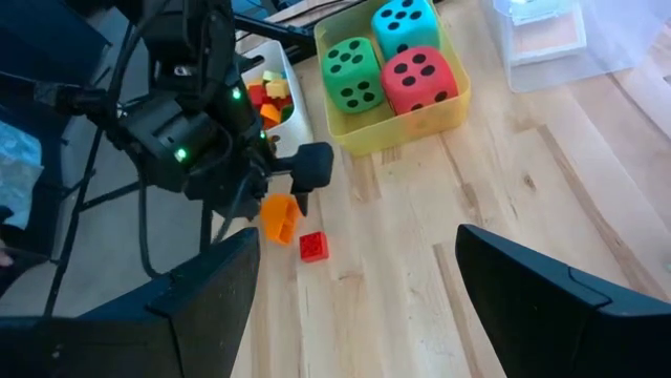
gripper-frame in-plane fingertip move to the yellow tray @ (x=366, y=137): Right by 33 mm / down by 43 mm.
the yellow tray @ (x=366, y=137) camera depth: 463 mm.
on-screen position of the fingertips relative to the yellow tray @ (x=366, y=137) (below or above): Below.
